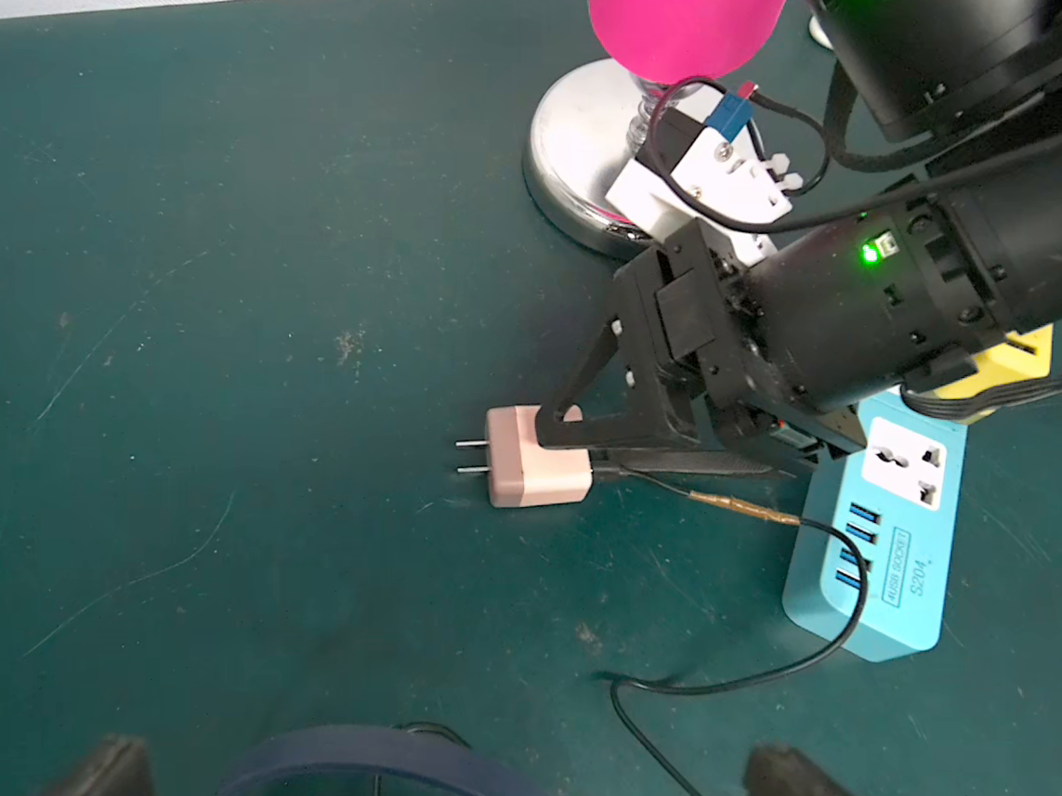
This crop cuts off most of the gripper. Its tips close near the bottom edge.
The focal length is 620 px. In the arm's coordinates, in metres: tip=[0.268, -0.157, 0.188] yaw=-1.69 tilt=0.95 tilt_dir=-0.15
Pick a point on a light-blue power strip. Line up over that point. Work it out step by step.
Light-blue power strip: pixel (887, 494)
Going straight down, the gripper lands at: (439, 780)
Offset right in the image: about 0.200 m
Offset up in the image: about 0.103 m
Image right, in the arm's axes = (cos(yaw), sin(yaw)) = (cos(-1.69), sin(-1.69)) = (-0.119, -0.993)
Image up, in the arm's axes = (-sin(yaw), cos(yaw)) = (0.993, -0.119)
Move = offset right * image right + offset up * image up = 0.200 * (-0.119, -0.993) + 0.103 * (0.993, -0.119) = (0.078, -0.211) m
Goal = tip + move = (0.268, -0.157) + (0.078, -0.211) = (0.346, -0.368) m
Distance to move = sqrt(0.078^2 + (-0.211)^2) = 0.225 m
Lined up to begin with (within 0.02 m)? 0.225 >= 0.02, so no
